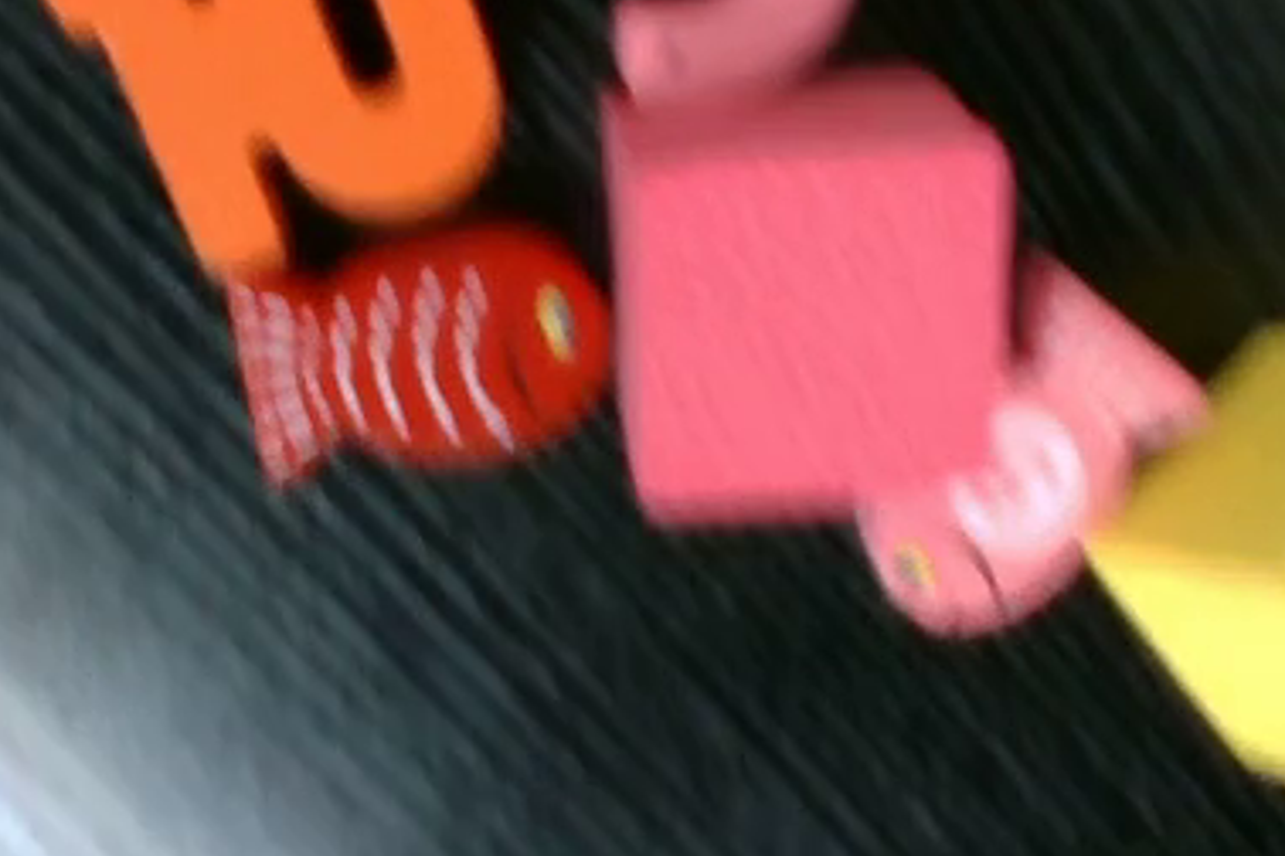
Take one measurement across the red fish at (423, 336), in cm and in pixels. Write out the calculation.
Real size ~ 2.4 cm
Endpoints: (403, 243), (451, 466)
Apparent size = sqrt((451 - 403)**2 + (466 - 243)**2) = 228 px
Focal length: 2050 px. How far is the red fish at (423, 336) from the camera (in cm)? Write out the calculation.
Depth = focal length * real size / apparent size = 2050 * 2.4 / 228 = 21.6 cm
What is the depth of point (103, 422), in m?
0.219
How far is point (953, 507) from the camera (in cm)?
22.2
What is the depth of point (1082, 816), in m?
0.248
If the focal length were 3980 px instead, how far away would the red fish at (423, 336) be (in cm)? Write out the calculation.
Depth = focal length * real size / apparent size = 3980 * 2.4 / 228 = 41.9 cm
